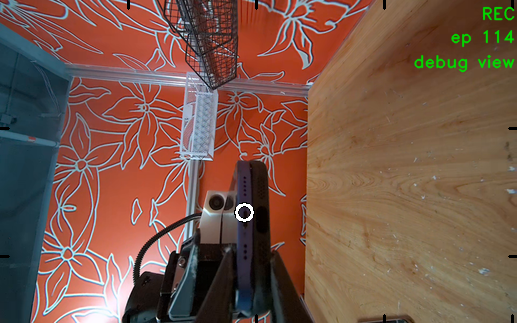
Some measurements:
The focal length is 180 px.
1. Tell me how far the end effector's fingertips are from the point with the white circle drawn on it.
approx. 1.2 inches
